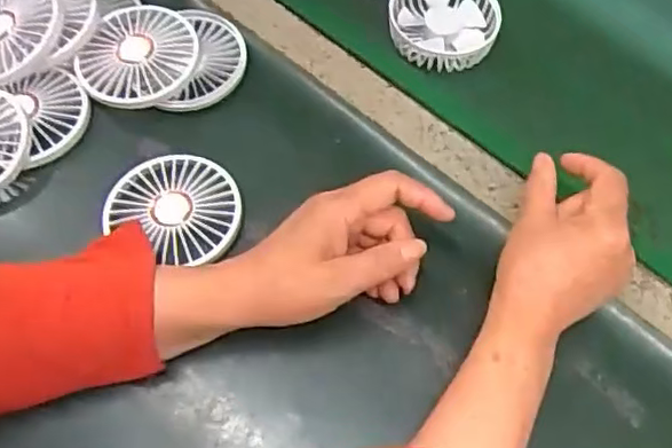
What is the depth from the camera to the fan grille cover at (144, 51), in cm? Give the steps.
Edge pixels: (74, 57), (198, 56)
Actual size across the line of sight: about 9.6 cm
Size in pixels = sqrt((198 - 74)^2 + (57 - 56)^2) = 124 px
Focal length: about 690 px
Depth = focal length * actual size / size in pixels = 690 * 9.6 / 124 = 53.4 cm
